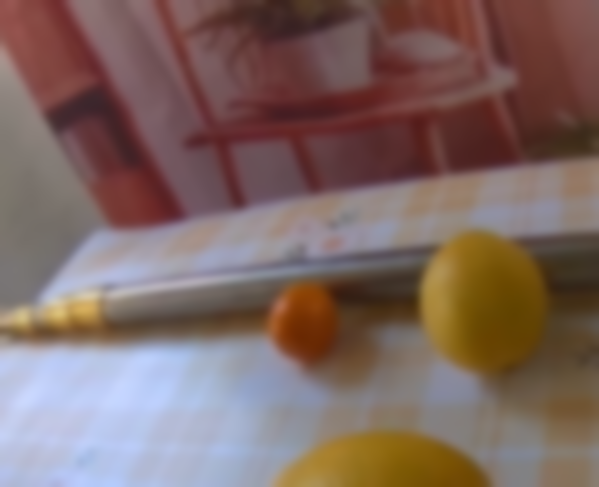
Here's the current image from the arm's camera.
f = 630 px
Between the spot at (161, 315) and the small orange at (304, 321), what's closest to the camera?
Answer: the small orange at (304, 321)
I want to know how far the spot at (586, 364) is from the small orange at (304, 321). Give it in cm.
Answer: 13.8 centimetres
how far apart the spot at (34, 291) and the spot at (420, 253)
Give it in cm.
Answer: 119.2 centimetres
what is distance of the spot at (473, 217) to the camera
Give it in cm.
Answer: 37.7 centimetres
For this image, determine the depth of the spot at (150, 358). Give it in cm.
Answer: 39.3 centimetres
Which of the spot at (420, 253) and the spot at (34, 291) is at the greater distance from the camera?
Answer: the spot at (34, 291)
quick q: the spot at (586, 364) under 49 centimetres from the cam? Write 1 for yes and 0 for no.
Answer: 1
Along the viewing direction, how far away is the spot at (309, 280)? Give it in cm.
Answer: 34.4 centimetres
